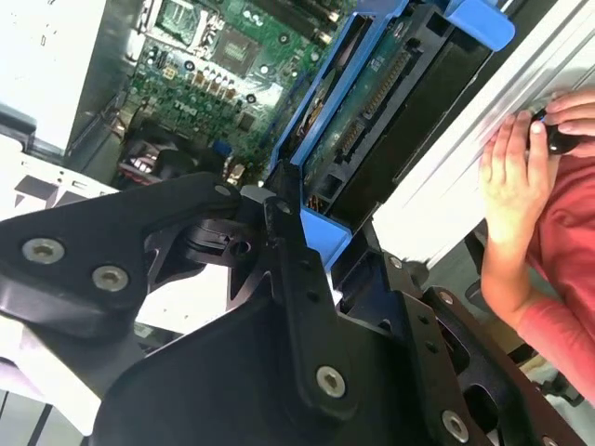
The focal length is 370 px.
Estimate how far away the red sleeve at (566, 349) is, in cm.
64.0
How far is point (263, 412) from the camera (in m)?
0.061
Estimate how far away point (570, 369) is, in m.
0.619
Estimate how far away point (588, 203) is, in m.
0.664
